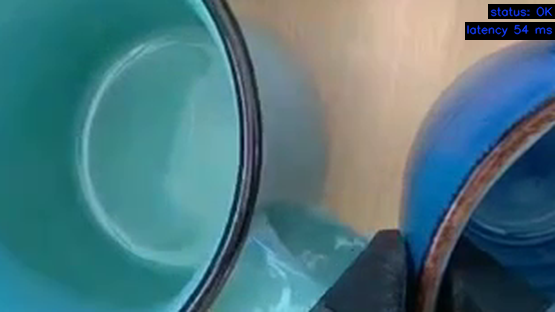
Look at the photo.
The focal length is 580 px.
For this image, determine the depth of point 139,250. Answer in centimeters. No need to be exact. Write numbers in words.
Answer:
Twenty-two centimetres.
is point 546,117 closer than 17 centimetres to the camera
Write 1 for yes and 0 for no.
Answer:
1
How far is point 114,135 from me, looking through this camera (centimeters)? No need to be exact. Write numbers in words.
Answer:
Twenty-two centimetres.
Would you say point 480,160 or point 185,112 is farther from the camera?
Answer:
Point 185,112.
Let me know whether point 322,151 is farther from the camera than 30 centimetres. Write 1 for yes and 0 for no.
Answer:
0
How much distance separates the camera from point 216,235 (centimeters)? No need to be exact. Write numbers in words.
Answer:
Twenty-two centimetres.
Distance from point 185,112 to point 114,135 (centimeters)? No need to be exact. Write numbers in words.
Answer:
Three centimetres.
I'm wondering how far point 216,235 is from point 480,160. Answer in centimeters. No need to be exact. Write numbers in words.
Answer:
Fifteen centimetres.
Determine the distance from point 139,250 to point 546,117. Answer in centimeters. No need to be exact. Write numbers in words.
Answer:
Eighteen centimetres.
